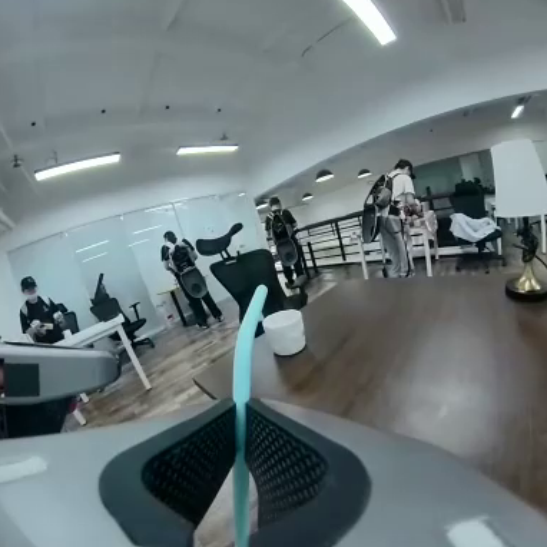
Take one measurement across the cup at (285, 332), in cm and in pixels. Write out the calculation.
Physical size ~ 9.3 cm
Edge pixels: (266, 337), (304, 329)
Size in the image = sqrt((304 - 266)**2 + (337 - 329)**2) = 39 px
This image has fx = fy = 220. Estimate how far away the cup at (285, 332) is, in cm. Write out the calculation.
Depth = focal length * physical size / size in the image = 220 * 9.3 / 39 = 52.5 cm
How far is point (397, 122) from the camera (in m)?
2.366
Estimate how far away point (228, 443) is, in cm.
9.4
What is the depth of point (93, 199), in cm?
318.8
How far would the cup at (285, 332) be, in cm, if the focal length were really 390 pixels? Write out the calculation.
Depth = focal length * physical size / size in the image = 390 * 9.3 / 39 = 93.0 cm
